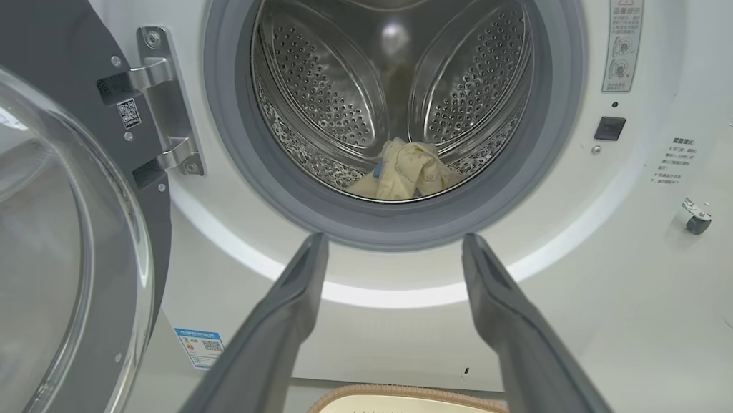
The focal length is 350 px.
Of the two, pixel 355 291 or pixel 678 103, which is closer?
pixel 678 103

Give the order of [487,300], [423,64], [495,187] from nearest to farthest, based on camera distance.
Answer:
[487,300] < [495,187] < [423,64]

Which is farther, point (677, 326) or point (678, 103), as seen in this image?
point (677, 326)

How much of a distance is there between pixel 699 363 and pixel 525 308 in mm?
866

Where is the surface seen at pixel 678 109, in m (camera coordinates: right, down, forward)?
(0.263, -0.082, 0.268)

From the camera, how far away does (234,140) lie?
34.8cm

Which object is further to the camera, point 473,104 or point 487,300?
point 473,104

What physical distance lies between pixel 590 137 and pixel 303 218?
0.30m

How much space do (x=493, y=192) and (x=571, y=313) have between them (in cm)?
20.3

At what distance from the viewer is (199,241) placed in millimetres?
405

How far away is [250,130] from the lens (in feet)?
1.17

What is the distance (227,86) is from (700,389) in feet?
2.92

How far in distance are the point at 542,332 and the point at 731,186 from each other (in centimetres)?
170.3

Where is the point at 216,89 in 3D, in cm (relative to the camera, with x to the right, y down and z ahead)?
(-13.2, -10.3, 31.7)

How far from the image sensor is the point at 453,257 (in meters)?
0.41

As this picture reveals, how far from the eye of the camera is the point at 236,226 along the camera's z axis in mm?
413

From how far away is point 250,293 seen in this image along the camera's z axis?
45.2 centimetres

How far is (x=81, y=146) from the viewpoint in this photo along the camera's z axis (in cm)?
19.1

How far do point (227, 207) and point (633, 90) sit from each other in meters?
0.41

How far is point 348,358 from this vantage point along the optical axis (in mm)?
522

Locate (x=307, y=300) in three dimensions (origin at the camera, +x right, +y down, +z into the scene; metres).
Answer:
(-0.014, 0.023, 0.090)

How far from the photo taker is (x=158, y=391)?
1.889 ft

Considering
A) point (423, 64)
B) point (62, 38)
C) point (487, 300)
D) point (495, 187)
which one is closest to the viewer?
point (487, 300)
